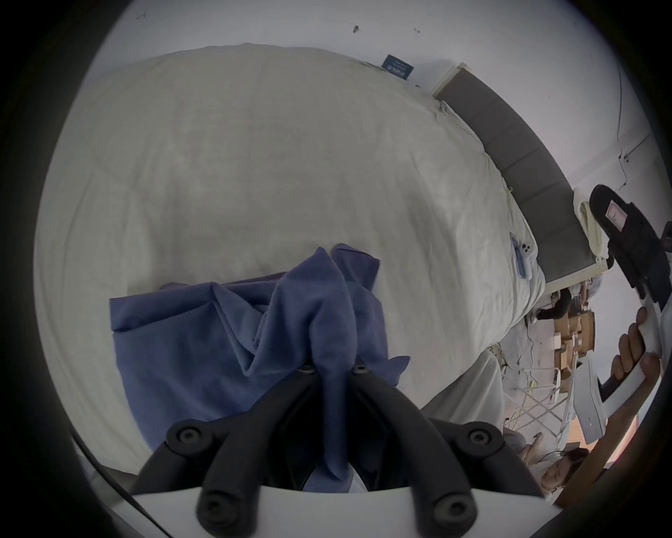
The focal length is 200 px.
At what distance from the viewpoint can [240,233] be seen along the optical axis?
0.180m

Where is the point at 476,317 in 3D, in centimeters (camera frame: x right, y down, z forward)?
(25.5, 8.6, 29.6)

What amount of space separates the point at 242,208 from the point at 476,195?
0.562m

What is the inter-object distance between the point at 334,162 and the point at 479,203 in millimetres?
424

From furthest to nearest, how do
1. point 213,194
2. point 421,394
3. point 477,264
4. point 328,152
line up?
1. point 477,264
2. point 328,152
3. point 421,394
4. point 213,194

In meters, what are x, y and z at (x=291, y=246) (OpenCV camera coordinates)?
(-0.046, -0.024, 0.198)

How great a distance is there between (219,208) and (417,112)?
0.679 meters

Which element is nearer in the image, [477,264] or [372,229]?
[372,229]

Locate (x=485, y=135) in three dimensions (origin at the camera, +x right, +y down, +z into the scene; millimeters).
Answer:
(677, -611, 594)

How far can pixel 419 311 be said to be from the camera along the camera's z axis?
9.59 inches

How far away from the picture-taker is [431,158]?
15.28 inches

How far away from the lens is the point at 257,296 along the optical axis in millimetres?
150

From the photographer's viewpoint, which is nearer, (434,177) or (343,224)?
(343,224)

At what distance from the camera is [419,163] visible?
1.171 ft

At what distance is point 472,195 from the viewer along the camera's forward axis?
0.421 m

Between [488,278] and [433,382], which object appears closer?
[433,382]

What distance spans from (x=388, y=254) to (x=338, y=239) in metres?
0.070

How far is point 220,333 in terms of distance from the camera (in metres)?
0.138

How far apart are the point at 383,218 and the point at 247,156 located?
198 mm

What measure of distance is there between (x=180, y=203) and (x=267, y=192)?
0.325ft

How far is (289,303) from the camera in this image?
0.120 meters

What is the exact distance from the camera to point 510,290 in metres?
0.388

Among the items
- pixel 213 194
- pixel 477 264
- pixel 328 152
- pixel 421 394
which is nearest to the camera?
pixel 213 194
